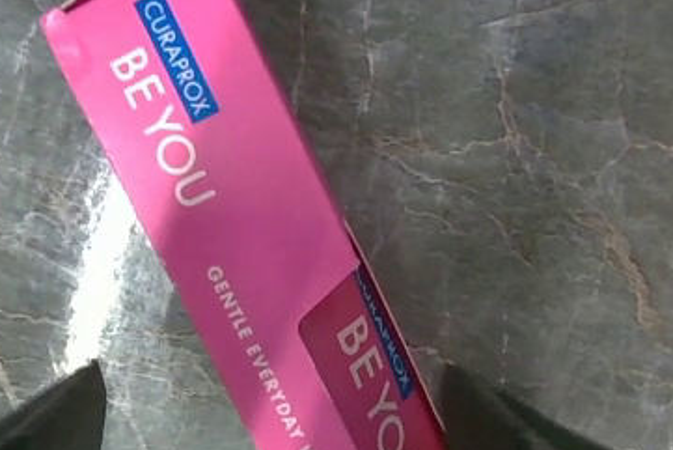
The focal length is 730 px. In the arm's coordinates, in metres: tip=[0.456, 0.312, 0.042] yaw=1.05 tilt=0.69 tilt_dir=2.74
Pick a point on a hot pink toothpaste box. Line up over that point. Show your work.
Hot pink toothpaste box: pixel (155, 47)
Going straight down, the gripper lands at: (272, 383)
Error right in the picture ~ -0.017 m
Error up in the picture ~ 0.064 m
Picture right, in the arm's axes = (cos(yaw), sin(yaw)) = (cos(1.05), sin(1.05)) = (0.498, 0.867)
Picture up, in the arm's axes = (-sin(yaw), cos(yaw)) = (-0.867, 0.498)
Move = error right * picture right + error up * picture up = -0.017 * (0.498, 0.867) + 0.064 * (-0.867, 0.498) = (-0.064, 0.017) m
New position = tip + move = (0.456, 0.312) + (-0.064, 0.017) = (0.392, 0.329) m
Length of the move = sqrt((-0.064)**2 + 0.017**2) = 0.066 m
Already lined up (within 0.02 m)? 0.066 >= 0.02, so no
